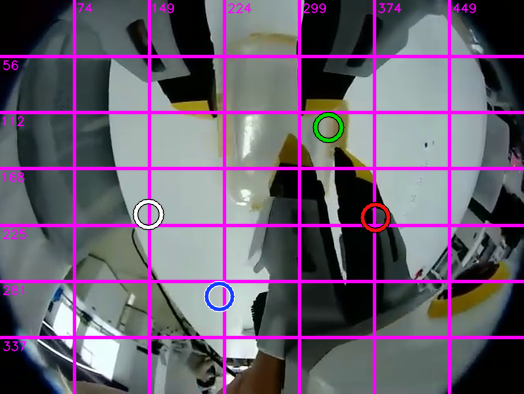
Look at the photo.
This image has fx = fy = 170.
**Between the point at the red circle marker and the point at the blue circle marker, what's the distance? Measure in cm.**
Approx. 46 cm.

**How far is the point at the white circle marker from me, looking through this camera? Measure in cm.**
Approx. 28 cm.

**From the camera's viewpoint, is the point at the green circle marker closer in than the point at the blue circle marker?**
Yes.

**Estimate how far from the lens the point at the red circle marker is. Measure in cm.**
Approx. 8 cm.

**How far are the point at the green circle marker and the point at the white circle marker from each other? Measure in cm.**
Approx. 34 cm.

